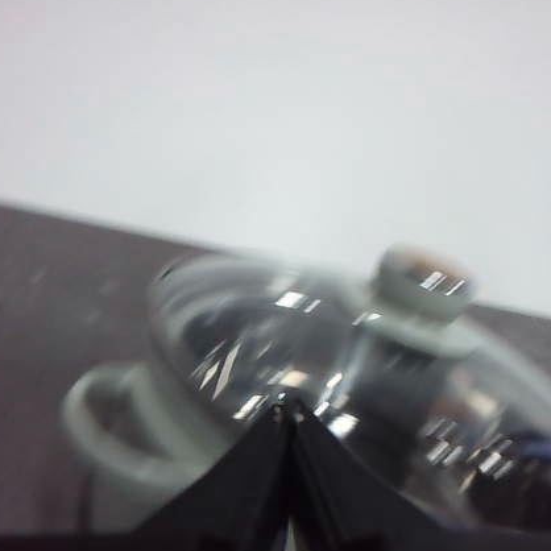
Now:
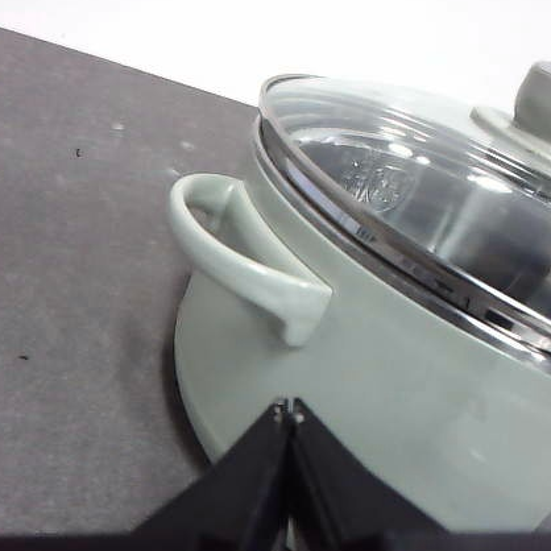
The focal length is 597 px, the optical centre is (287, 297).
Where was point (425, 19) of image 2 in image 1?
[323, 155]
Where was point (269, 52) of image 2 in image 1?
[184, 190]
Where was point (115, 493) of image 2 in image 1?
out of view
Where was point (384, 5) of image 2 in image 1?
[285, 146]
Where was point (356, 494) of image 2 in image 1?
on the gripper
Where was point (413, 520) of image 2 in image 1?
on the gripper
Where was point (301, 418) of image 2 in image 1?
on the gripper
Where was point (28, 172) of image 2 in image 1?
out of view
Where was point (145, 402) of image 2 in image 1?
out of view
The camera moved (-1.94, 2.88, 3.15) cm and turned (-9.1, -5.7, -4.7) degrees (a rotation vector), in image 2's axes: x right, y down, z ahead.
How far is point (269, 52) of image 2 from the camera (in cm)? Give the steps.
In image 1: (184, 190)
Lens distortion: small
Corrected for the turn = (184, 190) rotated by (9.1, 5.7, 4.7) degrees = (255, 84)
Disparity in y = 84 - 52 = 32 px
Pixels from centre = 84 - 297 = -213 px
Depth = (focal length * move down - pixels from centre * move ahead) / disparity = (597 * 2.88 - (-213) * 3.15) / 32 = (1719.36 - (-670.95)) / 32 = 2390.31 / 32 = 74.7 cm
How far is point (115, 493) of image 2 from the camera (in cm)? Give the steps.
In image 1: out of view, so can't triangulate
Depth by eye ≈ 23.8 cm
